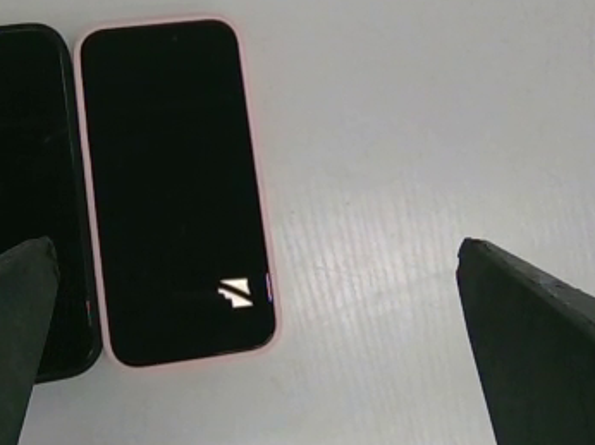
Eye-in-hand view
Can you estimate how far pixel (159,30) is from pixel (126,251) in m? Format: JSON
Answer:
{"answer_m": 0.098}
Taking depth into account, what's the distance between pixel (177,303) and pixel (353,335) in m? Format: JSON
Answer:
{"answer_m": 0.080}
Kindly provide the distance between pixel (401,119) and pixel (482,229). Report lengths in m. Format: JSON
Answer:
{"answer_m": 0.064}
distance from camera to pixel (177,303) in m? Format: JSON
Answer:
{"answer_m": 0.283}
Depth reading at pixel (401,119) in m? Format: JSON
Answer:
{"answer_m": 0.317}
